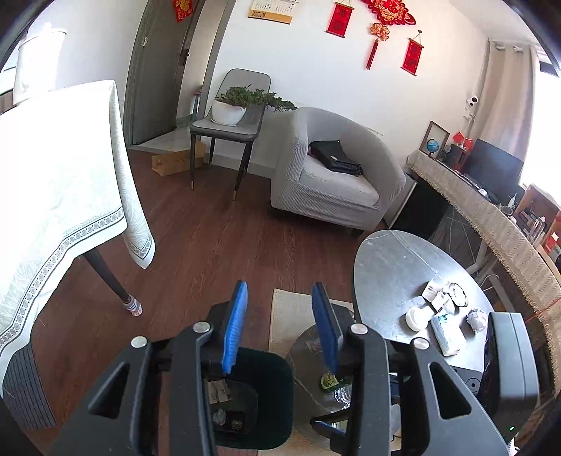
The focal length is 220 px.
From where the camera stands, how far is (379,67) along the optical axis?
44.16 inches

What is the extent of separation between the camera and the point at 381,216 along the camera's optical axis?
1212mm

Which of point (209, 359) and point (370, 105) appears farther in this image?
point (370, 105)

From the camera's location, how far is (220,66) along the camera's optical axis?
3.995ft

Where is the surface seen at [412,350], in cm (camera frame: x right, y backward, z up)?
(5.5, -6.5, -4.8)

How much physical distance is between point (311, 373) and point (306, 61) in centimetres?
176.0

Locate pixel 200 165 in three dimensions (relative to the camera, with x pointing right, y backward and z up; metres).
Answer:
(-0.629, -1.589, 0.540)

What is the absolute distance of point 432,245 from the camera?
1.591 ft

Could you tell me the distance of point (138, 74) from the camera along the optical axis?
126.5 cm

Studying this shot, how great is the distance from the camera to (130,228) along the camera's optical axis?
394 mm

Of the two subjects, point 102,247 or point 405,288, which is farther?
point 102,247

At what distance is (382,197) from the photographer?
113.7 centimetres

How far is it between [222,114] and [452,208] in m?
1.951

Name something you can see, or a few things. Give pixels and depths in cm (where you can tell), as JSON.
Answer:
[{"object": "grey armchair", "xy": [333, 179], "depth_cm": 109.8}, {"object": "cloth-draped table", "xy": [52, 182]}]

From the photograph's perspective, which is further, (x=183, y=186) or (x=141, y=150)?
(x=141, y=150)

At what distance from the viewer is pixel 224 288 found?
2.738 ft

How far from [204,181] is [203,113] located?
57.7cm

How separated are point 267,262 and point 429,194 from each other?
138.9 centimetres
